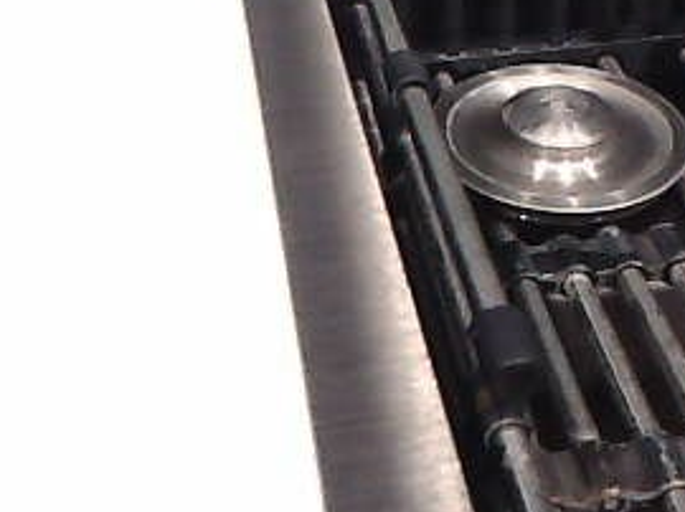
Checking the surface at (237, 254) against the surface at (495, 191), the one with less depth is the surface at (237, 254).
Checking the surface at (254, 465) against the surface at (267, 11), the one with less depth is the surface at (254, 465).
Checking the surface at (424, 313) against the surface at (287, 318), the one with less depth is the surface at (287, 318).
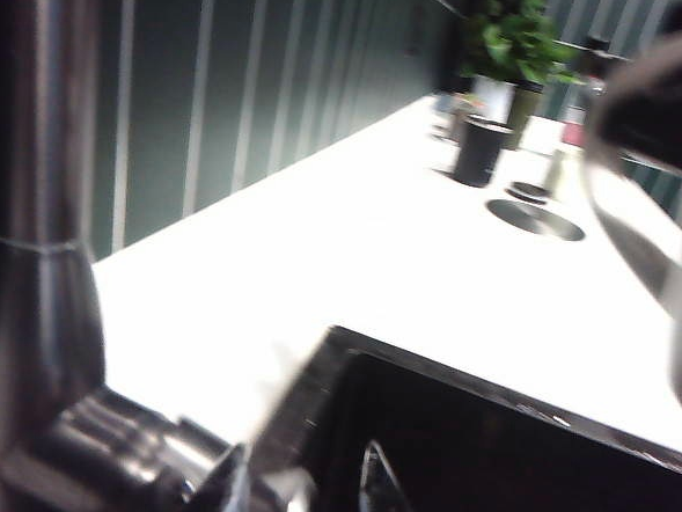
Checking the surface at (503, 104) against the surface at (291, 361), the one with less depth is the surface at (291, 361).
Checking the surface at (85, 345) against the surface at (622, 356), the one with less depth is the surface at (85, 345).
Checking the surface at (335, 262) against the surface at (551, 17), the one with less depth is the surface at (335, 262).
